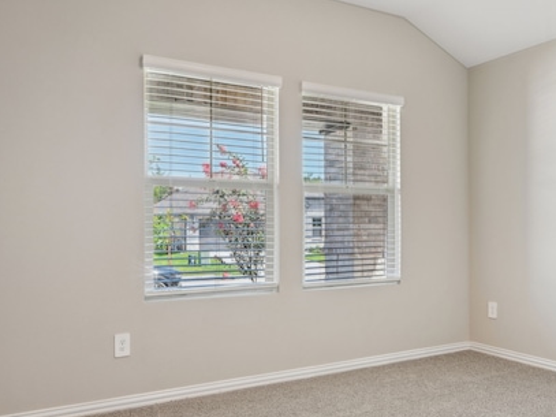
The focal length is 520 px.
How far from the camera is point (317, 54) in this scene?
11.5 feet

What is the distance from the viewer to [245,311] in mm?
3206

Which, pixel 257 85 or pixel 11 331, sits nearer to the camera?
pixel 11 331

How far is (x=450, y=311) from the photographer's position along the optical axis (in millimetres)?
3949

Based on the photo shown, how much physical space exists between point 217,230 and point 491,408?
6.07ft

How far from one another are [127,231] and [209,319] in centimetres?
69

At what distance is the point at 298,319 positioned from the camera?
336cm

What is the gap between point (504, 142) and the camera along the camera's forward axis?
3.79 meters

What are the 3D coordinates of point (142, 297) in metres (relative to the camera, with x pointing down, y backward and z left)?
(0.49, -2.96, 0.74)

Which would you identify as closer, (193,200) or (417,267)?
(193,200)

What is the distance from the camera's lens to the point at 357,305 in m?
3.57

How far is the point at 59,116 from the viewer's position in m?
2.81

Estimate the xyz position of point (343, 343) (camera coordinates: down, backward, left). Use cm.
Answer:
(93, -350, -45)

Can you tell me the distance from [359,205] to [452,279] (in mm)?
1032

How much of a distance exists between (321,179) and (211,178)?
2.54ft

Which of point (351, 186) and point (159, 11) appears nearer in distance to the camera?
point (159, 11)

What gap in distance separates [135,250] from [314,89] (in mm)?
1525

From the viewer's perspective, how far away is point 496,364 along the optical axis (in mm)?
3544

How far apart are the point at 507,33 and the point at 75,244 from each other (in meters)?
3.10

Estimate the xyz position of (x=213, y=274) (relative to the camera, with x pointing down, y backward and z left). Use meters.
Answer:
(0.39, -3.16, 0.38)

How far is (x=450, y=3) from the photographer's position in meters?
3.49
